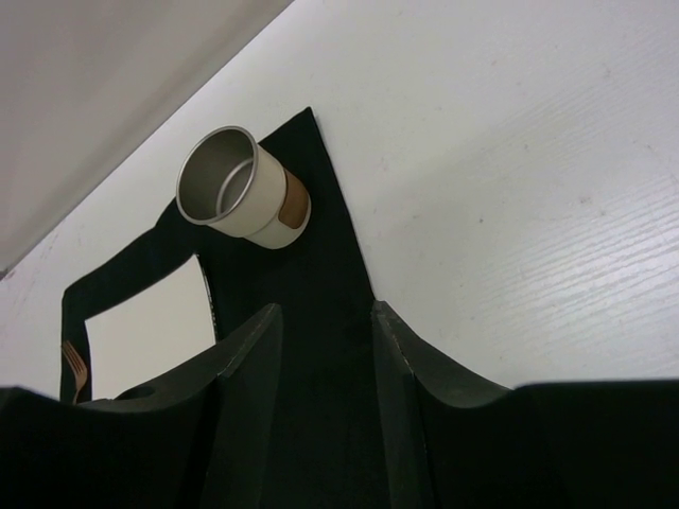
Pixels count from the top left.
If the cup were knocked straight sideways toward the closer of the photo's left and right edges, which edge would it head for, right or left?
left
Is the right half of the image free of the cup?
yes
